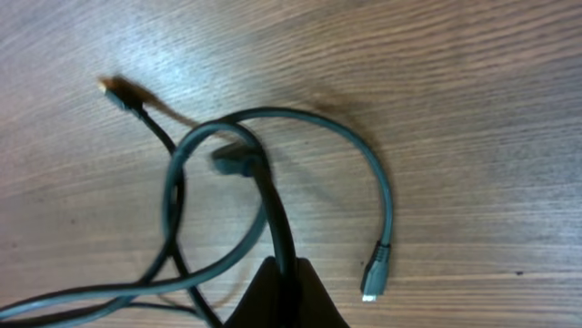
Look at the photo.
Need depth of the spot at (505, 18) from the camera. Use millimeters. About 130 millimeters
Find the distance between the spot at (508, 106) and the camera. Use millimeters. About 143 millimeters
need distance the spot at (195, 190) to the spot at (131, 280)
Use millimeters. About 146 millimeters
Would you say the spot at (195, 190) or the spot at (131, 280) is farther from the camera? The spot at (131, 280)
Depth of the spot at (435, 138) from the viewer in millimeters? About 158 millimeters
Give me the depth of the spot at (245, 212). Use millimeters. About 215 millimeters
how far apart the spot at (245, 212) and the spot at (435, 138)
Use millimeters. About 133 millimeters
